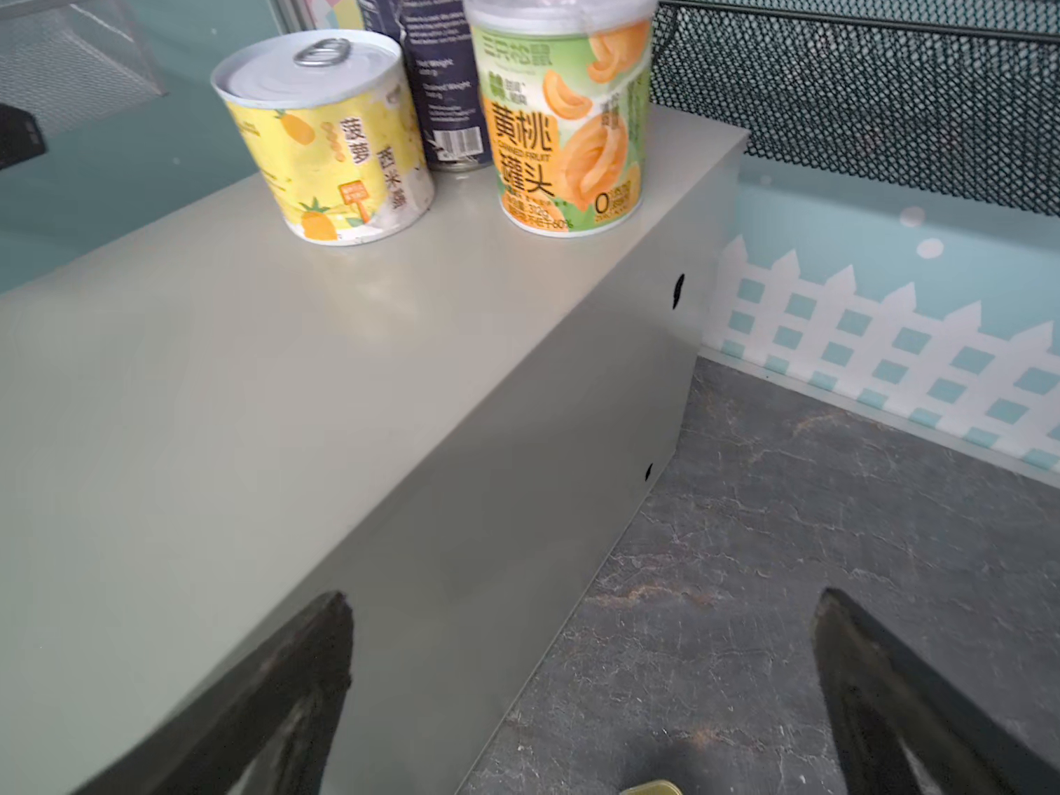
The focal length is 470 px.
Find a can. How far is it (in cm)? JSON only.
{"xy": [315, 95], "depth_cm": 18.4}
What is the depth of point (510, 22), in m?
0.17
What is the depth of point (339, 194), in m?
0.21
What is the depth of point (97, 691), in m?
0.11
